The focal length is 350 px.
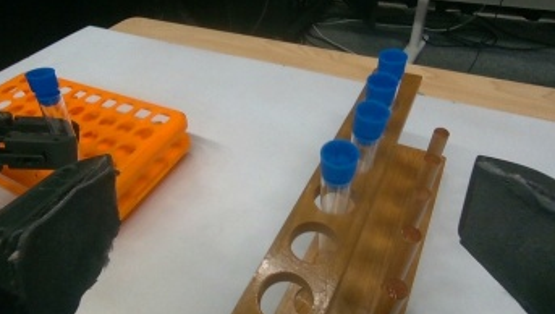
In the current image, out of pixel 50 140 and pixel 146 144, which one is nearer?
pixel 50 140

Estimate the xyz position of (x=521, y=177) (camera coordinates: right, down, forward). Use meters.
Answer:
(0.051, 0.004, 0.077)

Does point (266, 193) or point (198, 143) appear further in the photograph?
point (198, 143)

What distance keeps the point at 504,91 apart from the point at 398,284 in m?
0.355

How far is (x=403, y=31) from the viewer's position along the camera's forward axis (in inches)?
73.54

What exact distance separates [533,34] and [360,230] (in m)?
2.025

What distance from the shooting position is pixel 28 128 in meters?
0.222

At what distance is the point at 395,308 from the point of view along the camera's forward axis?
16.5 centimetres

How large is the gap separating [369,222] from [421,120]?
0.152m

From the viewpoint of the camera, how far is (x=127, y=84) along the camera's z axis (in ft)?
1.466

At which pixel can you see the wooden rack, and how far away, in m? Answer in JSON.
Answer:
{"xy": [338, 277], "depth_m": 0.154}

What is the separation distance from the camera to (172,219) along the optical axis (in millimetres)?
287

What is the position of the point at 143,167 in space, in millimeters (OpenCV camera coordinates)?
(-107, 8, 274)

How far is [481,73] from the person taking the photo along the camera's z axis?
153.2 cm

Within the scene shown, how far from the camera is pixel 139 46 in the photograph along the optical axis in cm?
53.0

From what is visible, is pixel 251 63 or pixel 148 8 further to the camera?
pixel 148 8

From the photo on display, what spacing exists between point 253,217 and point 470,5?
80.66 inches

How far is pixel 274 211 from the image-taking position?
0.946 ft
